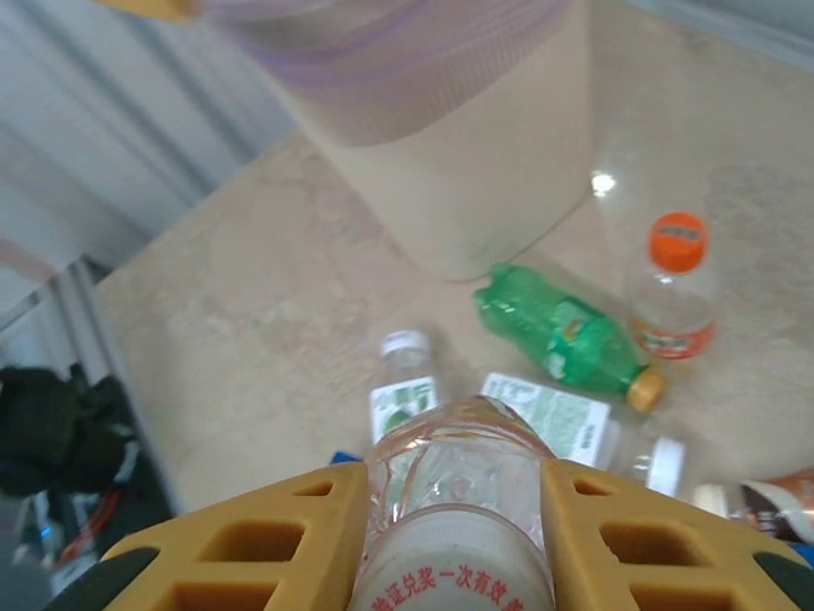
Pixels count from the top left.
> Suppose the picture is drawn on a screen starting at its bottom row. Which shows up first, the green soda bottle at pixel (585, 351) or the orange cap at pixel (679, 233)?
The green soda bottle.
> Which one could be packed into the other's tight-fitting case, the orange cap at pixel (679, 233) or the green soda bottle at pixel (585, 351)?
The orange cap.
